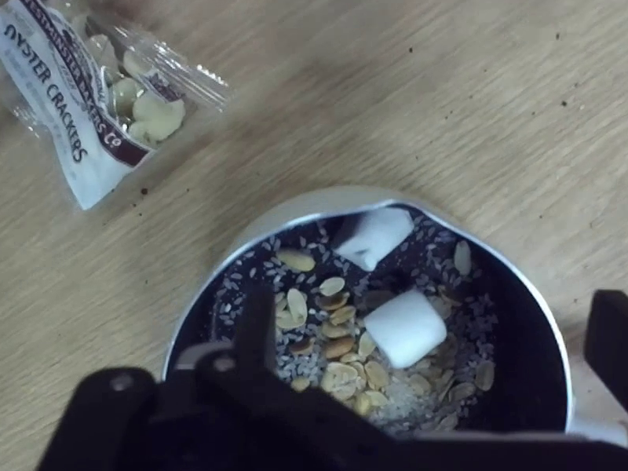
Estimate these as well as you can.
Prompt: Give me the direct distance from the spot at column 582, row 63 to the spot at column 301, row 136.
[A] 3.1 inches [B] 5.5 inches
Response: B

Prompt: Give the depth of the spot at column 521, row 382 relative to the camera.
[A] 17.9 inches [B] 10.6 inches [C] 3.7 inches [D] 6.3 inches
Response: B

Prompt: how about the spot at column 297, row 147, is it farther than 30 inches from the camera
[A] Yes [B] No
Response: B

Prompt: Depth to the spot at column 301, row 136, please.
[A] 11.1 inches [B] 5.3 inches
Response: A

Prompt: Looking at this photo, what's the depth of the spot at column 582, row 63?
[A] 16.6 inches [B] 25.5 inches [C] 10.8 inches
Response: C

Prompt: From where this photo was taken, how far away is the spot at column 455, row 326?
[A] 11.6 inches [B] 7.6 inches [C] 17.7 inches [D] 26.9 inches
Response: A

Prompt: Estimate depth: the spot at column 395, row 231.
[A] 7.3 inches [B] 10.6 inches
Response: B

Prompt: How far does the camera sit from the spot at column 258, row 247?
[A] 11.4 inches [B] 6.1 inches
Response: A

